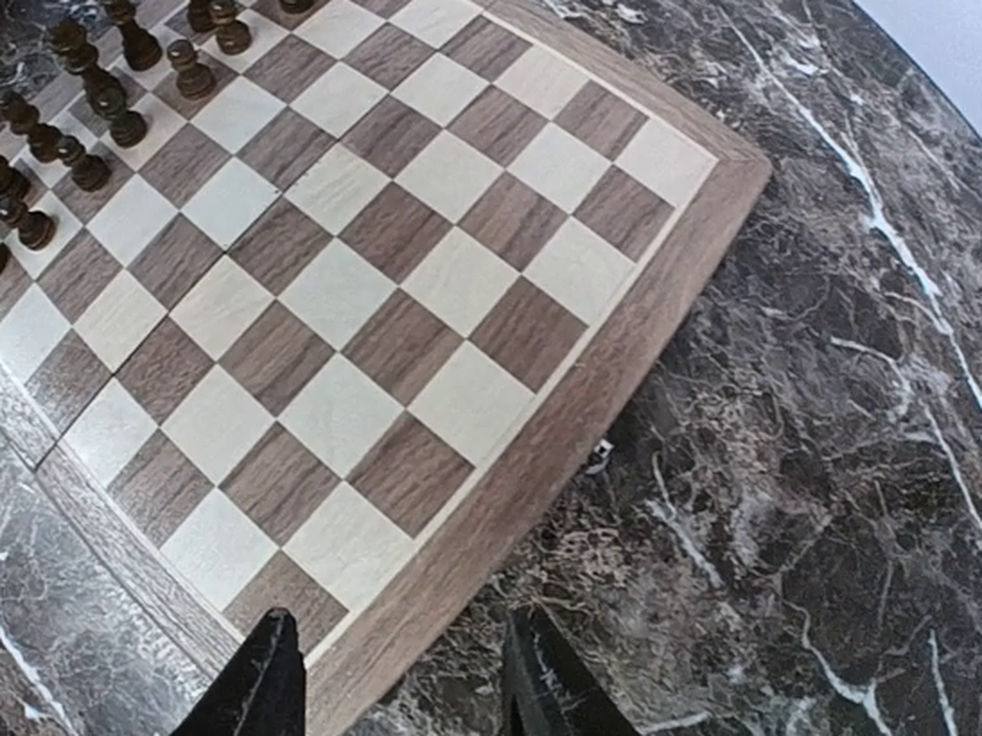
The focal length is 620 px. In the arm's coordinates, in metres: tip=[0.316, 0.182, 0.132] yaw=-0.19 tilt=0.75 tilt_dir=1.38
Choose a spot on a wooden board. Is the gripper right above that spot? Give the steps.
Wooden board: at (383, 252)
Where the gripper would land: (405, 578)
Gap right in the image ≈ -0.007 m
Gap up in the image ≈ 0.111 m
Image right, in the arm's axes = (cos(yaw), sin(yaw)) = (cos(-0.19), sin(-0.19)) = (0.982, -0.189)
Image up, in the arm's axes = (-sin(yaw), cos(yaw)) = (0.189, 0.982)
Move = gap right × image right + gap up × image up = -0.007 × (0.982, -0.189) + 0.111 × (0.189, 0.982) = (0.014, 0.110) m
New position = tip + move = (0.316, 0.182) + (0.014, 0.110) = (0.330, 0.292) m
Length of the move = √(0.014² + 0.110²) = 0.111 m
Lined up (within 0.02 m)? 0.111 ≥ 0.02, so no
